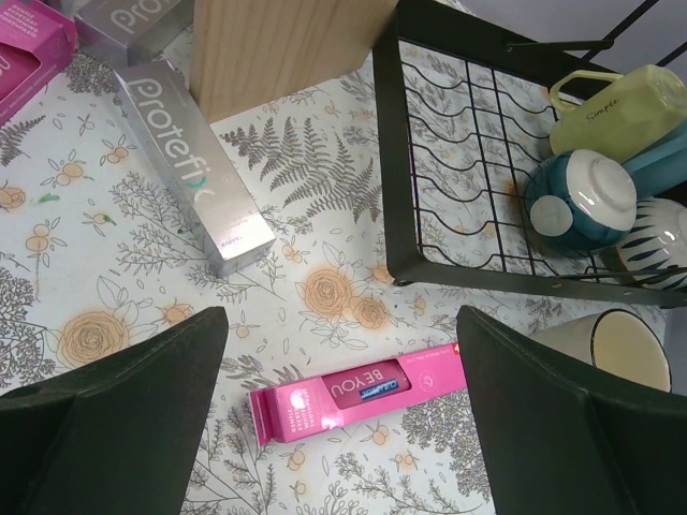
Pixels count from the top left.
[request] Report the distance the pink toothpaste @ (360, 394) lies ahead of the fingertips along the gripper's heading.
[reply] 0.041m
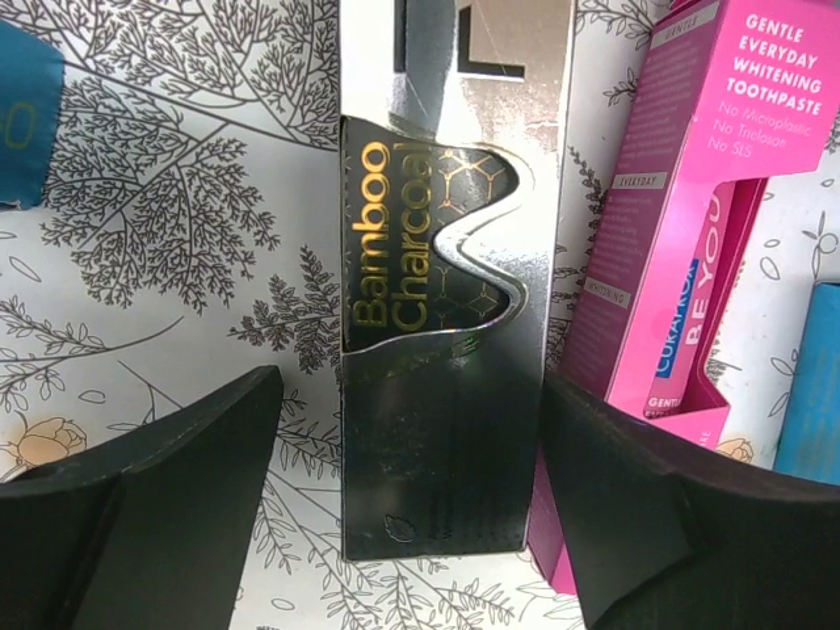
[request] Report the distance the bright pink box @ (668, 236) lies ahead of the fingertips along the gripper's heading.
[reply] 0.012m
